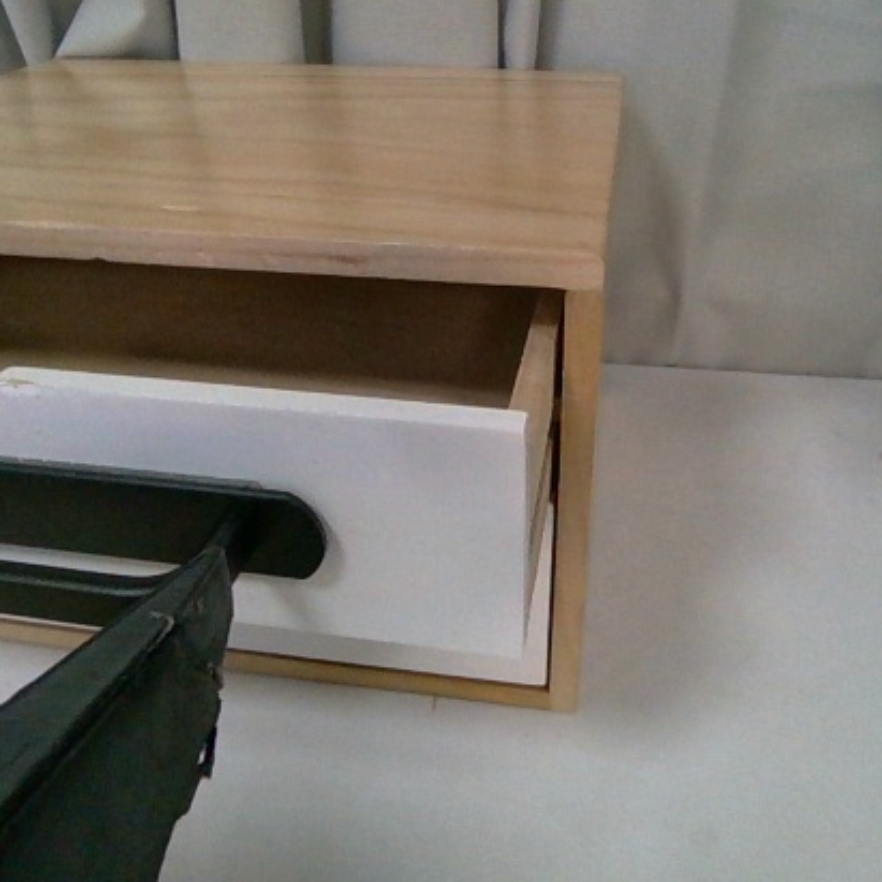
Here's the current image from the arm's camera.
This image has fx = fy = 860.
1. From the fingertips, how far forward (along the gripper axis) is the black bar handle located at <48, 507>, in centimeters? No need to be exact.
10 cm.
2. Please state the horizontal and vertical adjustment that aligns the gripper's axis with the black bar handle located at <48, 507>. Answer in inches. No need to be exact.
Left 5 in; down 3 in.
